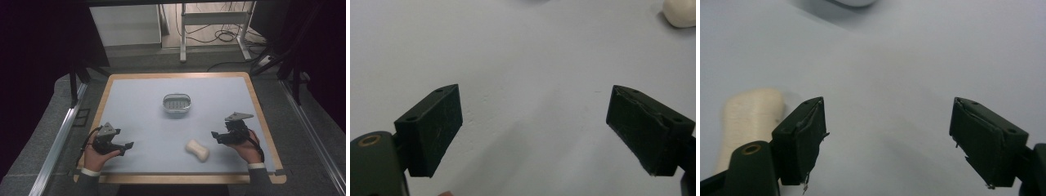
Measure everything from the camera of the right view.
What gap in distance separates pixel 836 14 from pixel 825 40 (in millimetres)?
48

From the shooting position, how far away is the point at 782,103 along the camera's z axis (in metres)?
0.160

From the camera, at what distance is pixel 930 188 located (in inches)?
5.52

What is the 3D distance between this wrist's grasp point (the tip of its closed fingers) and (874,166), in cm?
6.3

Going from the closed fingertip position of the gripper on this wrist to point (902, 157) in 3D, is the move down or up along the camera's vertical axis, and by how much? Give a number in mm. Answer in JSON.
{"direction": "down", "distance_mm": 45}

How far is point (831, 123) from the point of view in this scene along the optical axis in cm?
16.7

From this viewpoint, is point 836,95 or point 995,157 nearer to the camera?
point 995,157

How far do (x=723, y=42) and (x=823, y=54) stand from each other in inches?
5.14

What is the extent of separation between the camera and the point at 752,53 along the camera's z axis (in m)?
0.210

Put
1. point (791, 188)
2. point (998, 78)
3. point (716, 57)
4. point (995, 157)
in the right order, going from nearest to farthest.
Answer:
point (995, 157), point (791, 188), point (998, 78), point (716, 57)

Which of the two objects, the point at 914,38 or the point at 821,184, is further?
the point at 914,38

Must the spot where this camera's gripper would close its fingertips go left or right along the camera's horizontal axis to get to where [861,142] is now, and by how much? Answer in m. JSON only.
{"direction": "left", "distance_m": 0.019}

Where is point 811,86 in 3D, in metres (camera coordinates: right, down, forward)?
(-0.064, -0.011, 0.186)

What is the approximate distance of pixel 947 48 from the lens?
8.14 inches

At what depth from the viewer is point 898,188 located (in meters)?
0.141

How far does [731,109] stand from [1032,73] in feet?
0.943

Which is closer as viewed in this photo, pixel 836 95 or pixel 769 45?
pixel 836 95

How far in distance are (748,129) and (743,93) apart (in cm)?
3.6

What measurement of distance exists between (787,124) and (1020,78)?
0.225 m

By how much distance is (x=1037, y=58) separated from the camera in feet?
0.647

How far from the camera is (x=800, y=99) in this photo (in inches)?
7.08

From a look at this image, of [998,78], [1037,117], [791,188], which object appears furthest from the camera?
[998,78]

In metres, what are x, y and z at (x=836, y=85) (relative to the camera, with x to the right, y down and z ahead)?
(-0.039, -0.013, 0.186)

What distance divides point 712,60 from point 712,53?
1.2 centimetres

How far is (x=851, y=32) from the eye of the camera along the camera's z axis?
22.3 cm

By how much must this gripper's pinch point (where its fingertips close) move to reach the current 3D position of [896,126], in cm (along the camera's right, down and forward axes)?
(1.3, 2.0, 5.2)

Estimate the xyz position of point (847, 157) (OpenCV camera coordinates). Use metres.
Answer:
(-0.022, 0.051, 0.152)
